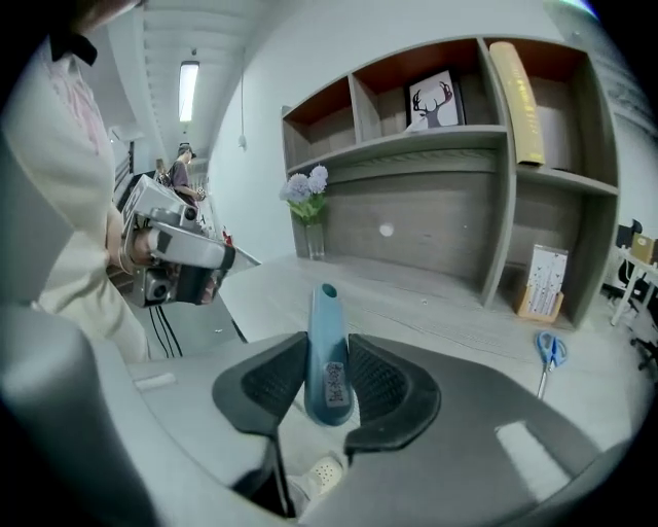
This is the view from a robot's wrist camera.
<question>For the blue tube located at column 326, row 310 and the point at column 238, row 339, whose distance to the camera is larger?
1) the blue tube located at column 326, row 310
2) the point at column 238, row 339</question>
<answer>2)</answer>
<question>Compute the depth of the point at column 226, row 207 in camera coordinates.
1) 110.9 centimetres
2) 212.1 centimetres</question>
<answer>2)</answer>
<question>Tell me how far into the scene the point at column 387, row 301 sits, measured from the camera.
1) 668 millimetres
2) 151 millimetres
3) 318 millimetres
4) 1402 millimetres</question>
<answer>3)</answer>
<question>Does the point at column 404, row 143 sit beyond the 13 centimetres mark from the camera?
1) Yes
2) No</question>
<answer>1)</answer>
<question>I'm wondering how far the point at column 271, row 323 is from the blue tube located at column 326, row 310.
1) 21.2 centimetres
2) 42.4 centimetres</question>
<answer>1)</answer>
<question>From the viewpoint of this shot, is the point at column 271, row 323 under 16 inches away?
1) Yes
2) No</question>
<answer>1)</answer>
